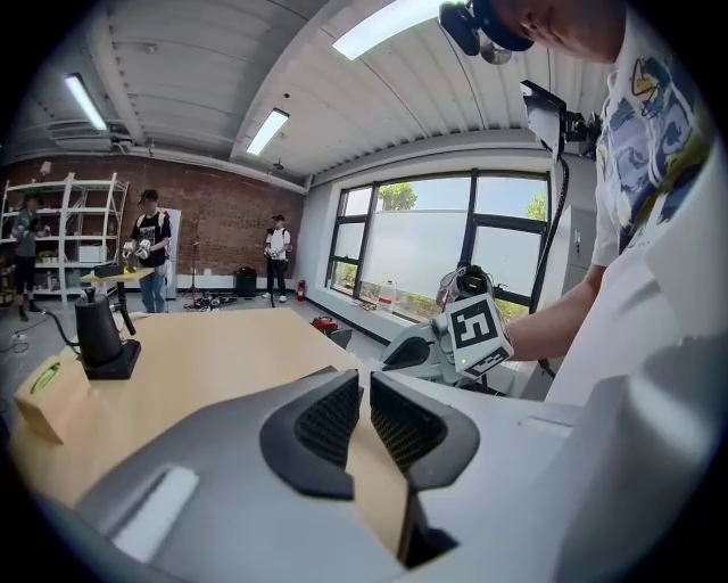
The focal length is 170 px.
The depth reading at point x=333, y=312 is three hundred seven centimetres.
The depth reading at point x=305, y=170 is three hundred seventeen centimetres.
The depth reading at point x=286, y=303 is three hundred twenty-two centimetres.
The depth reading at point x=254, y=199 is two hundred ninety-eight centimetres.
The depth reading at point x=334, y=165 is two hundred ninety-two centimetres.
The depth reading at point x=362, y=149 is two hundred twenty-nine centimetres.
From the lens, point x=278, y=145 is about two hundred eighteen centimetres away.
